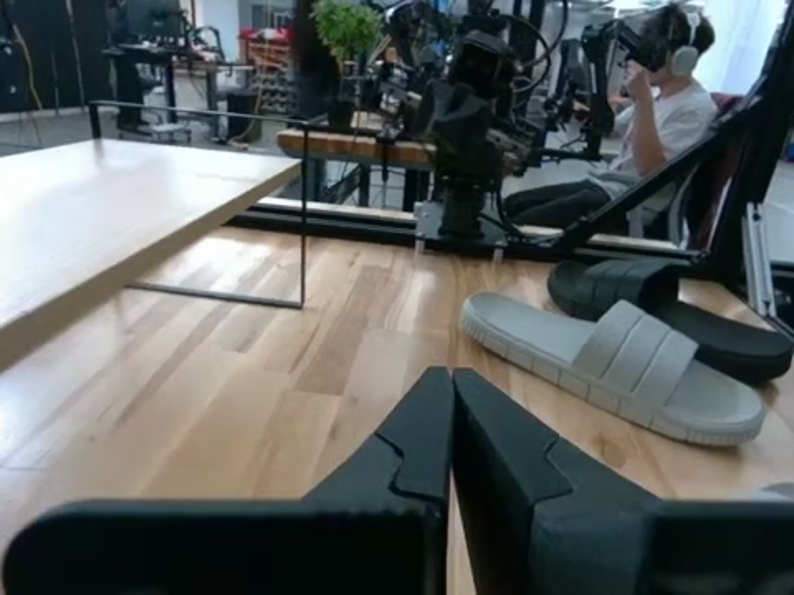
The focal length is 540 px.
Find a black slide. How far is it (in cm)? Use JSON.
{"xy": [743, 349], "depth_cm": 49.0}
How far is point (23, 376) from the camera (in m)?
0.399
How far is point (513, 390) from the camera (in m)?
0.443
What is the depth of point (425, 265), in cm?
69.8
